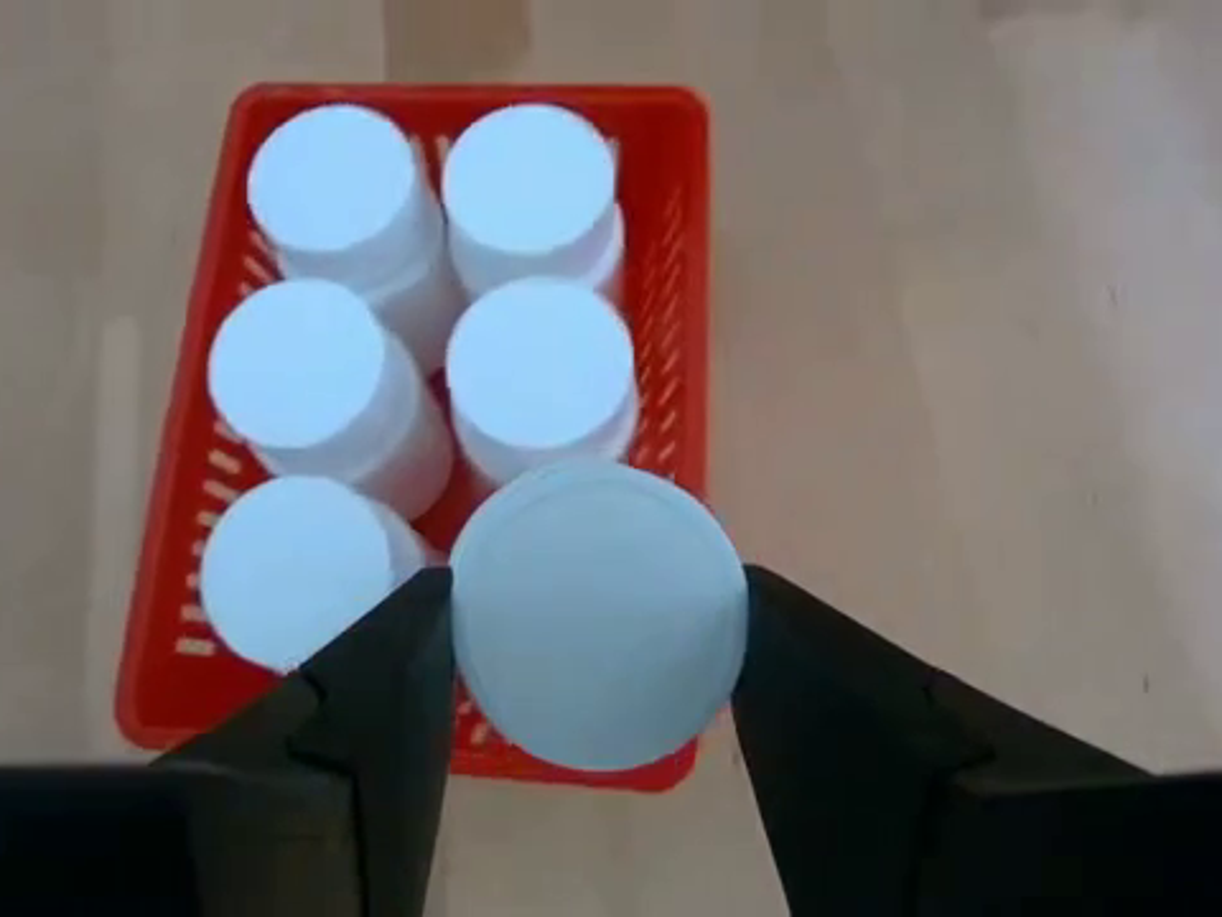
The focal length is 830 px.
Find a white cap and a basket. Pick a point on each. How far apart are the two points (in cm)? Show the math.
White cap: at (599, 599), depth ≈ 10.1 cm
Basket: at (187, 683), depth ≈ 17.0 cm
Offset in the image plane ≈ 8.4 cm
Depth offset = 17.0 - 10.1 = 6.9 cm
Straight-line distance = √(offset in the image plane² + depth offset²) = √(8.4² + 6.9²) = 10.9 cm
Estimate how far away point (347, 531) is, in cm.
15.5
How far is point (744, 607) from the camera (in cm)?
9.7
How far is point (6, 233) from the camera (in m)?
0.27
